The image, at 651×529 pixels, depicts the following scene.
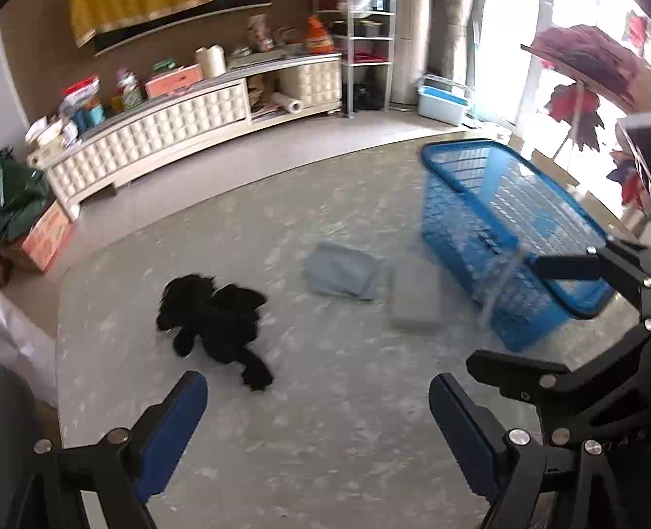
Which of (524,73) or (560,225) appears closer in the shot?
(560,225)

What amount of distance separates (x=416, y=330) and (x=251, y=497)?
0.248 metres

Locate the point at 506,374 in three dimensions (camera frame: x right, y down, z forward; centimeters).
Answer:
(8.3, 4.7, 11.1)

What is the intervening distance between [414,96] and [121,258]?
2.008 meters

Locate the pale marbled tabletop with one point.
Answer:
[311, 451]

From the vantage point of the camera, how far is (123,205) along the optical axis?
3.892 feet

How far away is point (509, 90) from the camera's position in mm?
1521

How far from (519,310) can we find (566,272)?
0.107 metres

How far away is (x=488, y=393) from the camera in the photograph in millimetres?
266

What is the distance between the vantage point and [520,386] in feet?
0.340

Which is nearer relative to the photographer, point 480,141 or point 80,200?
point 480,141

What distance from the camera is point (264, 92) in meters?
1.569

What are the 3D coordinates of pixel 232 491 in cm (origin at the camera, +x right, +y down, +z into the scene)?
(-8.7, 21.1, 21.1)

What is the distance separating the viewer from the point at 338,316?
0.334 meters

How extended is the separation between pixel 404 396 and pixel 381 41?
194.9 cm

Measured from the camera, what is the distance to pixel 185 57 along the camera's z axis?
108.2 centimetres

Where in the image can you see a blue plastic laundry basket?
(506, 217)

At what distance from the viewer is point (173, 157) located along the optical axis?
4.349 ft

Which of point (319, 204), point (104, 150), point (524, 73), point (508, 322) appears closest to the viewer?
point (508, 322)
